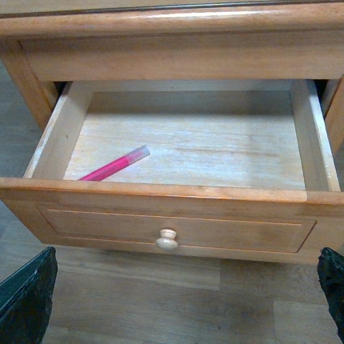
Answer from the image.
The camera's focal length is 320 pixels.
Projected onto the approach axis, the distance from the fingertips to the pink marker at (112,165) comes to 12.7 in.
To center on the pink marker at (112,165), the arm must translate left.
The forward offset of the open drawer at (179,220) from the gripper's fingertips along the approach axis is 7.5 in.
